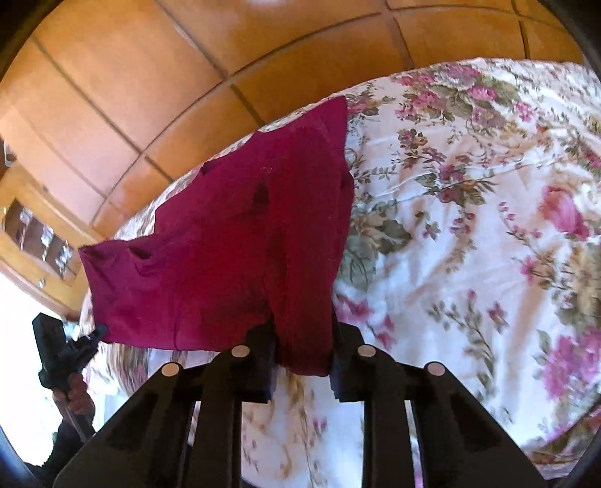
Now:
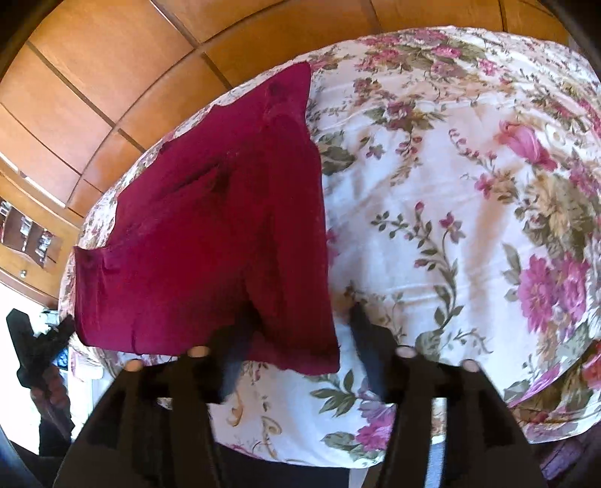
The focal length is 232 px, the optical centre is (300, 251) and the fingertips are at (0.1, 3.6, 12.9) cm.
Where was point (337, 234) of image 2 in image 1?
[395, 322]
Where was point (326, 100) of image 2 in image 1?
[373, 156]
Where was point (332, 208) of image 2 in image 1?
[389, 293]
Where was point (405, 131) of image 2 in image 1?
[458, 205]
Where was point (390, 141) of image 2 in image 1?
[444, 218]
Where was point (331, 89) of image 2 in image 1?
[376, 142]
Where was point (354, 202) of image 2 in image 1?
[411, 288]
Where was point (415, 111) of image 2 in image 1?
[466, 179]
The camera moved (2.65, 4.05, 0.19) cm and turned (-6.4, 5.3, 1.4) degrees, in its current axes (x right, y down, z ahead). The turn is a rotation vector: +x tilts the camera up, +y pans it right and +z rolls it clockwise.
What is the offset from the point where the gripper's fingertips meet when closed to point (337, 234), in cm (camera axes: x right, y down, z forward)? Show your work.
Same point in image 1: (395, 322)
Lens distortion: too large to triangulate
Depth ≈ 14.5 cm
Right of the camera = (x − centre x) × depth ÷ focal length = (337 − 300) × 14.5 ÷ 232 = 2.3 cm
Down from the camera = (y − centre y) × depth ÷ focal length = (234 − 251) × 14.5 ÷ 232 = -1.1 cm
Offset = (right, down, depth) − fingertips = (2.3, -1.1, 14.5) − (0.1, 3.6, 12.9) = (2.2, -4.7, 1.6) cm
Would the fingertips close on that exact spot? no
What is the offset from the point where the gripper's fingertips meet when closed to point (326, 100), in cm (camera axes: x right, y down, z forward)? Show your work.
Same point in image 1: (373, 156)
Lens distortion: too large to triangulate
Depth ≈ 22.3 cm
Right of the camera ≈ 3.0 cm
Down from the camera ≈ -17.4 cm
Offset = (right, down, depth) − fingertips = (3.0, -17.4, 22.3) − (0.1, 3.6, 12.9) = (2.9, -21.0, 9.4) cm
Would the fingertips close on that exact spot? no
